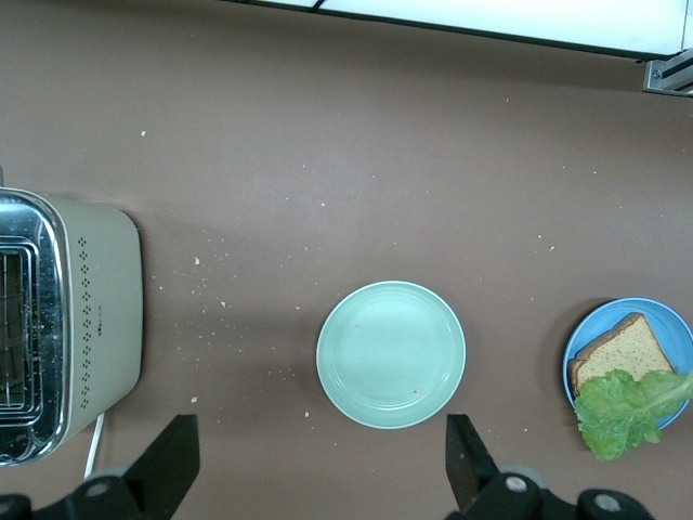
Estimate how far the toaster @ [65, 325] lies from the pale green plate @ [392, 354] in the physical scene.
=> About 0.375 m, straight-line.
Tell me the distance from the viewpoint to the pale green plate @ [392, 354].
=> Roughly 0.569 m from the viewpoint.
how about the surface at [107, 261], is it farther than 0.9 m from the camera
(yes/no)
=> no
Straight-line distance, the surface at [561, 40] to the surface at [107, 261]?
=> ~0.630 m
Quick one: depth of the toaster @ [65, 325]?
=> Roughly 0.371 m.
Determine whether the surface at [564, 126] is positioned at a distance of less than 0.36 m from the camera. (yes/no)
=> no
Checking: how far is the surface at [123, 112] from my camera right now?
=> 0.532 m from the camera.
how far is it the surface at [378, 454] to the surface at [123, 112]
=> About 0.566 m, straight-line.
